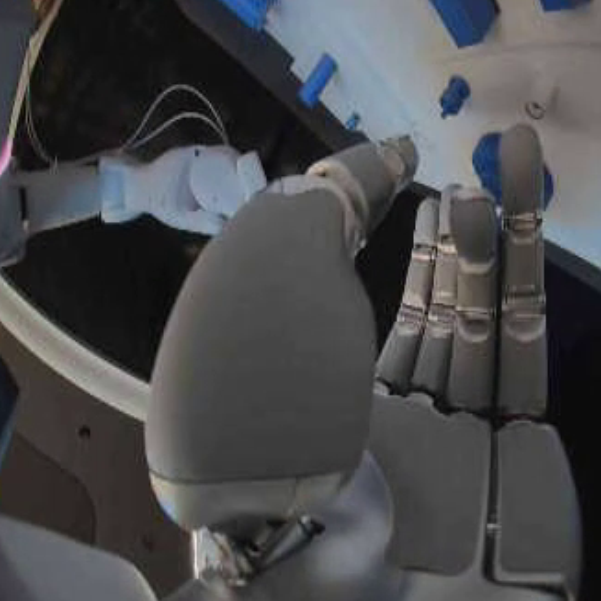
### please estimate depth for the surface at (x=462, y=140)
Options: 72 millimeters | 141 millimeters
141 millimeters

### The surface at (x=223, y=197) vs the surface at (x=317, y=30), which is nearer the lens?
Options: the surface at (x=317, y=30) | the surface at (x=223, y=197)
the surface at (x=317, y=30)

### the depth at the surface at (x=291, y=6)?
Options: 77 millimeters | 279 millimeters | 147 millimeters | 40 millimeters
147 millimeters

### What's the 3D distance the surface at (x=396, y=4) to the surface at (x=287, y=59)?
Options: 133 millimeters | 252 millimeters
252 millimeters

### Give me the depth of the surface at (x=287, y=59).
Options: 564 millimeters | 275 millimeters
275 millimeters

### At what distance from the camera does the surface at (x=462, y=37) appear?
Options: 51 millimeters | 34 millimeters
51 millimeters

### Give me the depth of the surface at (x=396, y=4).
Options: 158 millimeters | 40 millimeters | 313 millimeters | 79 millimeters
79 millimeters

